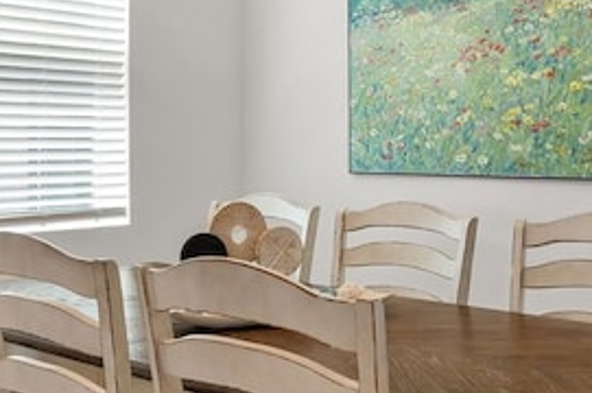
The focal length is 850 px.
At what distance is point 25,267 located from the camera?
1585mm

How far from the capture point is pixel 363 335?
1159mm

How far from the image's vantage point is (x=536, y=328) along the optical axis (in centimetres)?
202

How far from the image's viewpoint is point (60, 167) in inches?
129

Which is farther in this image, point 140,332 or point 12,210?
point 12,210

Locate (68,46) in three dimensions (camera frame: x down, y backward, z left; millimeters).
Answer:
(-592, -3261, 900)

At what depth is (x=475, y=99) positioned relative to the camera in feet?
10.5

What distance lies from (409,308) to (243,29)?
6.87ft

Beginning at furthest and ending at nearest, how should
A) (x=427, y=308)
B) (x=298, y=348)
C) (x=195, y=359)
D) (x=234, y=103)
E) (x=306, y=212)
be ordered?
(x=234, y=103)
(x=306, y=212)
(x=427, y=308)
(x=298, y=348)
(x=195, y=359)

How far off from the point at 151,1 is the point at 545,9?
1589 millimetres

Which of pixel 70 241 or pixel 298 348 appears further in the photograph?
pixel 70 241

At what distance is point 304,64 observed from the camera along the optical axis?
3750 millimetres

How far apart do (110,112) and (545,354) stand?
86.9 inches

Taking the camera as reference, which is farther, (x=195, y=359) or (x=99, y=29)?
(x=99, y=29)

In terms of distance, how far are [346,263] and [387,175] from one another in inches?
35.4

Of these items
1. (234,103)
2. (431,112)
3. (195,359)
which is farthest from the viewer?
(234,103)

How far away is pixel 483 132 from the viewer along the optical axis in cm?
317

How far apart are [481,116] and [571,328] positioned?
130 centimetres

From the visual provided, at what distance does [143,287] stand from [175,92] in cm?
238

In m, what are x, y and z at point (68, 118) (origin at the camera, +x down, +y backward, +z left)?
(-0.31, -3.29, 0.90)

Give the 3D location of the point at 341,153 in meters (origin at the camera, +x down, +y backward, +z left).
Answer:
(-0.19, -3.65, -0.19)

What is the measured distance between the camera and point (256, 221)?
222cm

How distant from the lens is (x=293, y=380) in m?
1.25
